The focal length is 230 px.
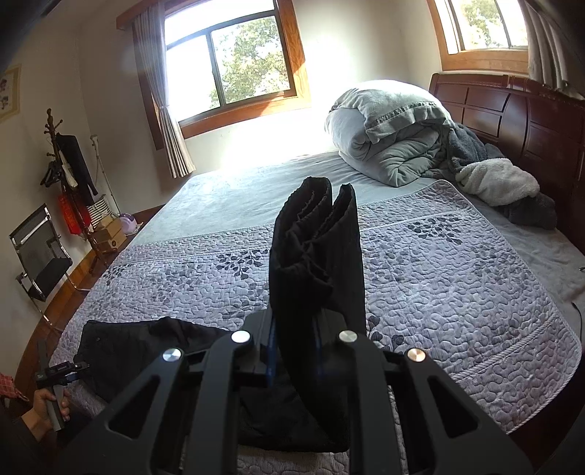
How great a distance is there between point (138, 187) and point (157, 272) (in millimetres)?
2204

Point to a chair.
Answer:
(40, 256)

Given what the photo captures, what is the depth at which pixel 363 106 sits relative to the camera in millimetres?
876

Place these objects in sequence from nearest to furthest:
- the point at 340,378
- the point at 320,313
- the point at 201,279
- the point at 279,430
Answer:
the point at 340,378, the point at 320,313, the point at 279,430, the point at 201,279

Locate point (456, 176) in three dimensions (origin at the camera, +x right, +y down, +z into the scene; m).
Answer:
(0.674, -0.260, 0.722)

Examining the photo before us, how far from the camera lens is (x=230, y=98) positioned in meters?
1.853

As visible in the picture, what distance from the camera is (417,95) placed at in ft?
2.433

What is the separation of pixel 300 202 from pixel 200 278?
0.573m

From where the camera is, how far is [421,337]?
335mm

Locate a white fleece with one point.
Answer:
(497, 179)

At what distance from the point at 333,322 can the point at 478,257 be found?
58.3cm

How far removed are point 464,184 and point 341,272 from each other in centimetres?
89.7

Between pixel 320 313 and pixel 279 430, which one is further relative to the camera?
pixel 279 430

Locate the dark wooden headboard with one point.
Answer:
(519, 117)

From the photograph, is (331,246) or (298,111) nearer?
(331,246)

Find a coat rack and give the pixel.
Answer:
(55, 144)

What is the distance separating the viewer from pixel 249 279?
580 millimetres

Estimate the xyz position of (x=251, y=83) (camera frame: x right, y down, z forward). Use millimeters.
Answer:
(-411, -1523, 1771)

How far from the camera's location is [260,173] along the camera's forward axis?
139.4 cm

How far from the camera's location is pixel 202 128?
75.25 inches

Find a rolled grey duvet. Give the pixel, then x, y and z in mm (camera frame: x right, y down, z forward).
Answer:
[391, 135], at (434, -461, 852)

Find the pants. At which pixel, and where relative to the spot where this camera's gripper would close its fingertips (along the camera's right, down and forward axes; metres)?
[146,351], offset (-0.310, 0.199, 0.223)

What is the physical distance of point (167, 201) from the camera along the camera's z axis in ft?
7.608
